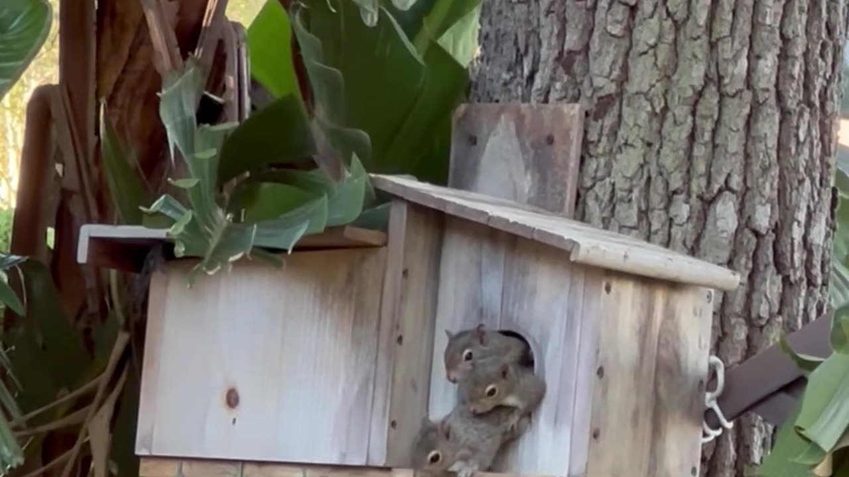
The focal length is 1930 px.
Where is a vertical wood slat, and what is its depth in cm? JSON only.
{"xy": [406, 331], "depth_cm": 186.0}
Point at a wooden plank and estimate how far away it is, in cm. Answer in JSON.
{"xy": [564, 235], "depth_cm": 173.8}
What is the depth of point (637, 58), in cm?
207.3
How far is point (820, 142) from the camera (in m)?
2.109
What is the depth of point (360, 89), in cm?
208.1
